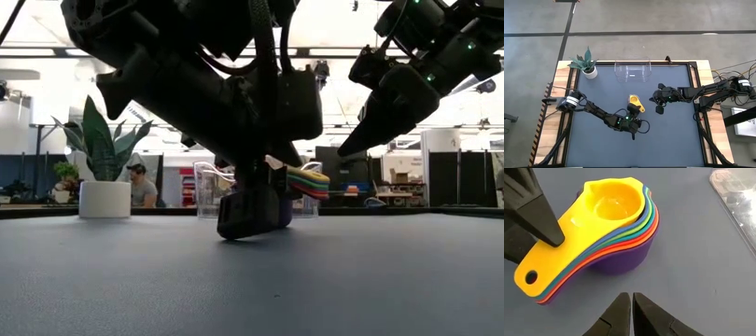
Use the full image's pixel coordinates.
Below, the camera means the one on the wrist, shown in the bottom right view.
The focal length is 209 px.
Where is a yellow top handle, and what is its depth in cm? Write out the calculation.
Location: (568, 227)
Opposite edges: (514, 275), (638, 180)
Span in the image = sqrt((638 - 514)^2 + (275 - 180)^2) = 156 px
Physical span: about 14.0 cm
Distance from the camera = focal length * physical span / span in the image = 209 * 14.0 / 156 = 18.8 cm
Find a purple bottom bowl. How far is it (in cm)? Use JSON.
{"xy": [626, 260], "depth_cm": 20.4}
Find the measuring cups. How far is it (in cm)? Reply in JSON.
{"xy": [604, 225], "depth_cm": 17.3}
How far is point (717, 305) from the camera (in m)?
0.213
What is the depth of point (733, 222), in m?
0.271
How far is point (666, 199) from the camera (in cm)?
28.8
